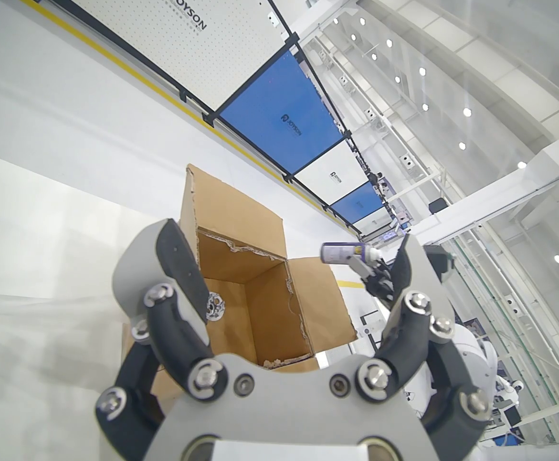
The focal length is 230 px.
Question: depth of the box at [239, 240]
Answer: Approx. 46.9 cm

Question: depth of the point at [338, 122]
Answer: Approx. 275.6 cm

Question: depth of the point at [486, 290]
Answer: Approx. 554.4 cm

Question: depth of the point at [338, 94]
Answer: Approx. 648.0 cm

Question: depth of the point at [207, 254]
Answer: Approx. 46.5 cm

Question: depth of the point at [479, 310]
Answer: Approx. 551.6 cm

